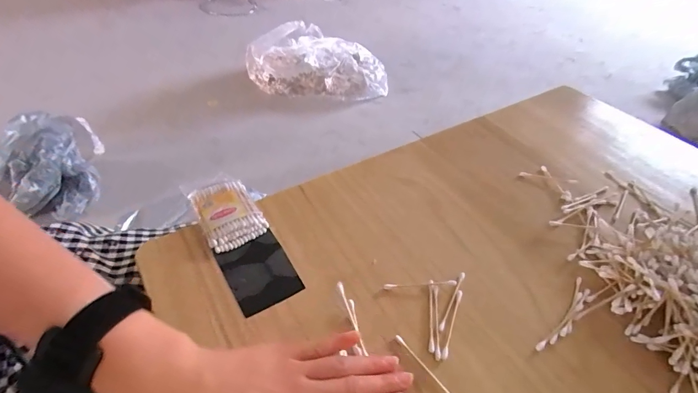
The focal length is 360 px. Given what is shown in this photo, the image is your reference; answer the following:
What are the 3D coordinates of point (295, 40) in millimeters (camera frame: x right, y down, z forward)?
(-217, -630, 1455)

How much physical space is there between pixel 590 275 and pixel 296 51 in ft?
4.587

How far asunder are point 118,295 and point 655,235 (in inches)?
19.42

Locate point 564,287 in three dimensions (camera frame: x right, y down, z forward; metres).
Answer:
(0.220, 0.092, 0.368)

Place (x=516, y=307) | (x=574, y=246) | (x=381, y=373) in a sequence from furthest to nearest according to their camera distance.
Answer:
(x=574, y=246) > (x=516, y=307) > (x=381, y=373)

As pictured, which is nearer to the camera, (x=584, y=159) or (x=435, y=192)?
(x=435, y=192)

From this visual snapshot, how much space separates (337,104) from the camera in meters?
1.608

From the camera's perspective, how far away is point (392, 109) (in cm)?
164.7

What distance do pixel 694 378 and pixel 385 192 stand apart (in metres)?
0.331

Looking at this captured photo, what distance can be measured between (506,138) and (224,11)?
230.5 cm

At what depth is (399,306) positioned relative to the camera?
1.116ft

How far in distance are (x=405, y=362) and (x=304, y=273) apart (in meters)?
0.125

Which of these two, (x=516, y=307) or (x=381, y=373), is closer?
(x=381, y=373)

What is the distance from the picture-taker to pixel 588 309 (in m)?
0.350

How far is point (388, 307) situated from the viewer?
1.113 ft

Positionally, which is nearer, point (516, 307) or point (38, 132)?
point (516, 307)

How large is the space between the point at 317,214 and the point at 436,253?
0.467 feet

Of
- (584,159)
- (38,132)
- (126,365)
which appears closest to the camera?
(126,365)

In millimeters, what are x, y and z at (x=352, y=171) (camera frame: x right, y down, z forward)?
(5, -33, 481)

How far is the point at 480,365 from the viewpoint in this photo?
0.308m

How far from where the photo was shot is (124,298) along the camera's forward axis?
24.2cm

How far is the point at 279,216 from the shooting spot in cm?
41.2

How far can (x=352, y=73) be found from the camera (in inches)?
62.77
